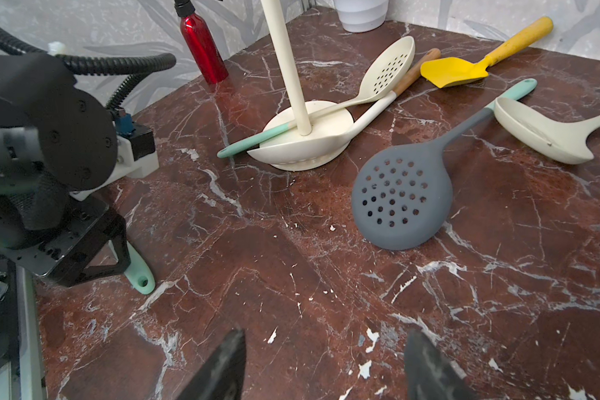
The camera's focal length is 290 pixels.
Question: Would you need to slide right to line up with the mint-tipped handle located at 264,134?
A. No
B. Yes
Answer: A

